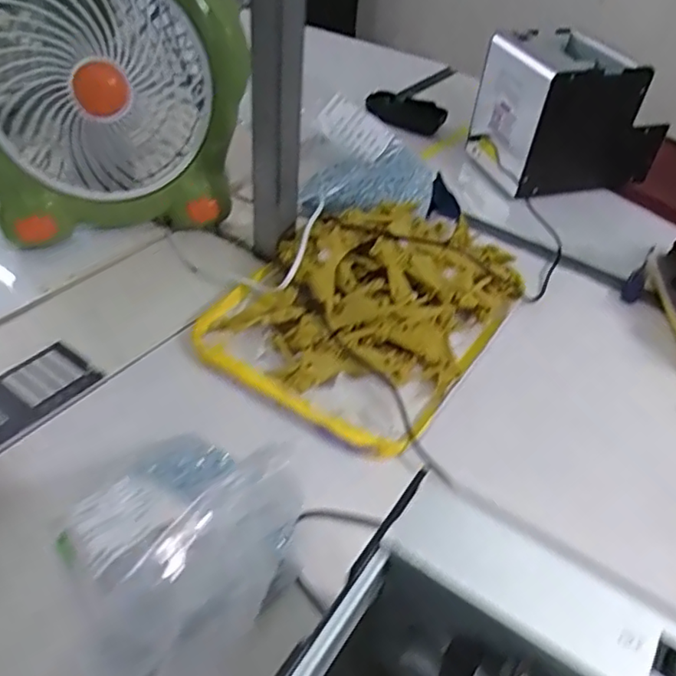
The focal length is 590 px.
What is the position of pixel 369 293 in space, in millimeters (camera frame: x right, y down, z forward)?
(26, -36, 484)

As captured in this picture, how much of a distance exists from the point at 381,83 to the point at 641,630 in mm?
833

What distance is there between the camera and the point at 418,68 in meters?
0.944

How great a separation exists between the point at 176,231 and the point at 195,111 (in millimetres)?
114

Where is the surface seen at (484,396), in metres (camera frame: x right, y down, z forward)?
(0.114, 0.046, 0.462)

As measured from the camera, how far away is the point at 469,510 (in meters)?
0.225

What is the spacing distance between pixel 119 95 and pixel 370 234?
243 millimetres

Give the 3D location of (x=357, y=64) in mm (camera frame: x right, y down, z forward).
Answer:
(28, -399, 874)

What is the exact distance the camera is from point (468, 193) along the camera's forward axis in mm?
775

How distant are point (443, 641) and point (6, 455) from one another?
0.998 feet

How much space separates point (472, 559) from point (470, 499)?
2.5cm

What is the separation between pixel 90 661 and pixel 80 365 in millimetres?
211

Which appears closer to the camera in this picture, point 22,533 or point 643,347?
point 22,533

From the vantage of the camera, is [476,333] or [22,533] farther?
[476,333]

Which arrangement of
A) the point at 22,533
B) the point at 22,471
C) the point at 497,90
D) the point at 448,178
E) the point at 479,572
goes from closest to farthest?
the point at 479,572 → the point at 22,533 → the point at 22,471 → the point at 497,90 → the point at 448,178

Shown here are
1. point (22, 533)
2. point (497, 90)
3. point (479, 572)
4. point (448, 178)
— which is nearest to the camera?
point (479, 572)

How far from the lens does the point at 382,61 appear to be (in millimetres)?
911

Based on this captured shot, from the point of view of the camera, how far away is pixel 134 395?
0.428m

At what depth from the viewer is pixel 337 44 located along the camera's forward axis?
0.877m

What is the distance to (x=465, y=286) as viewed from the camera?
0.505 m

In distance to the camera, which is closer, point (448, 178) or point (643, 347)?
point (643, 347)

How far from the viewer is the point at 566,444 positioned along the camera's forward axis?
0.440 metres

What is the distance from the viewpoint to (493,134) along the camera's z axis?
0.701 m
